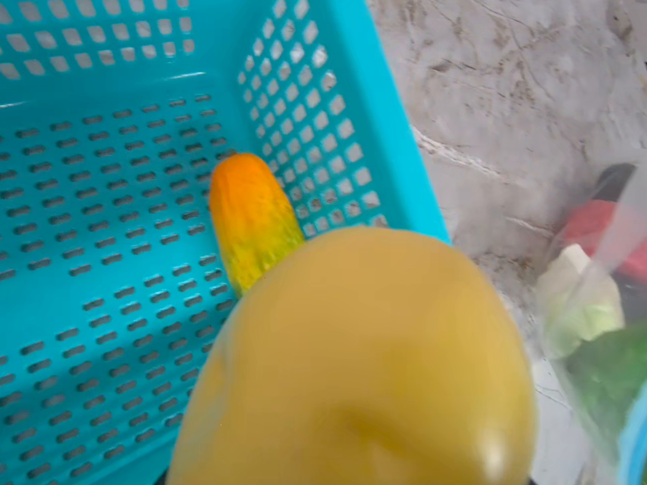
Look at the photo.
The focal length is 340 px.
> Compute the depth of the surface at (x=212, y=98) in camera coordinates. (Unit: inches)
8.6 in.
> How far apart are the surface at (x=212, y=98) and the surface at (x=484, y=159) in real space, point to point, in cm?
22.4 cm.
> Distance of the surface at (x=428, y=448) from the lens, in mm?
55 mm.
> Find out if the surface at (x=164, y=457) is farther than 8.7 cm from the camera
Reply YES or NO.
YES.
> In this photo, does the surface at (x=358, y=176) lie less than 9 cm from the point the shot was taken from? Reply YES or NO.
NO.
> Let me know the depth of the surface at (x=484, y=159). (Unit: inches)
11.4 in.
